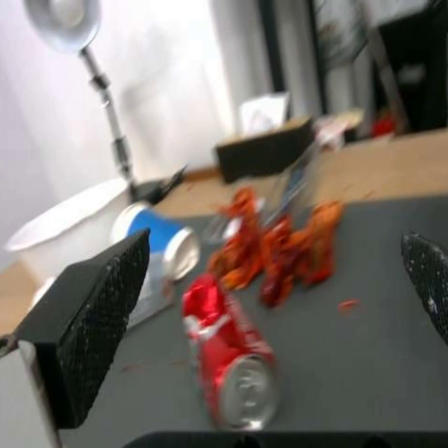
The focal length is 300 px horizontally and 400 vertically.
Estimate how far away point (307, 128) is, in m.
0.68
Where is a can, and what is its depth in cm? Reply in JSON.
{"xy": [232, 355], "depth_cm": 25.1}
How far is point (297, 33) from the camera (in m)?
1.18
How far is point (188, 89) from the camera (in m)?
0.79
